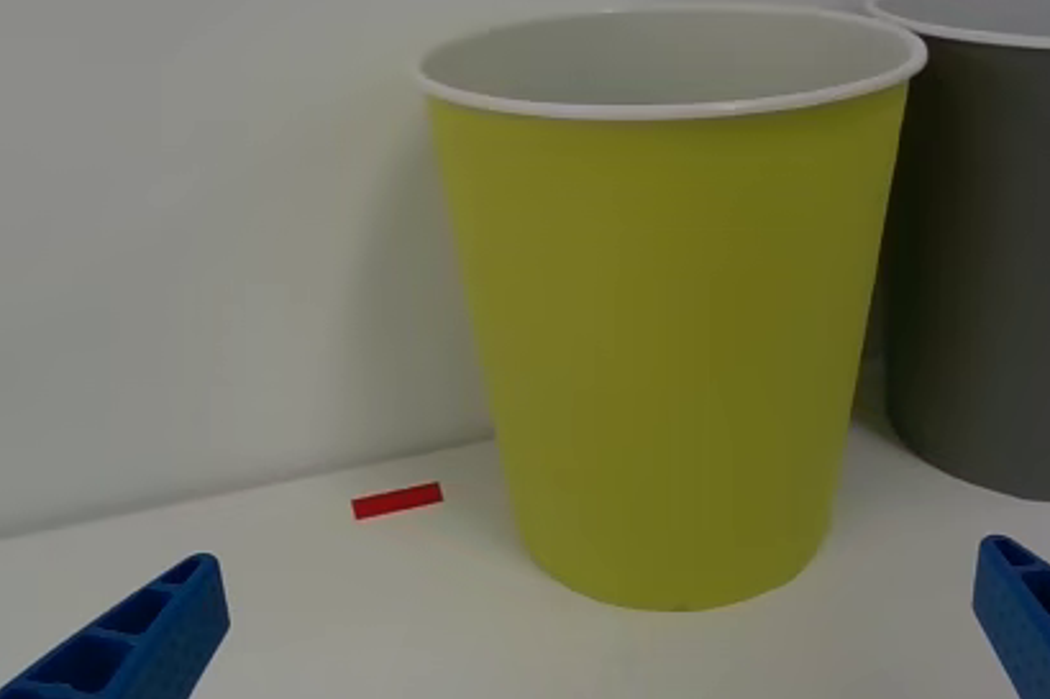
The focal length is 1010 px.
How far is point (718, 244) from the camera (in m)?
0.351
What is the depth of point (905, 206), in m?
0.485
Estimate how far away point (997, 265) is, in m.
0.452
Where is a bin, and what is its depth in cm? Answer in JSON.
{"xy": [669, 308], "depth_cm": 36.5}
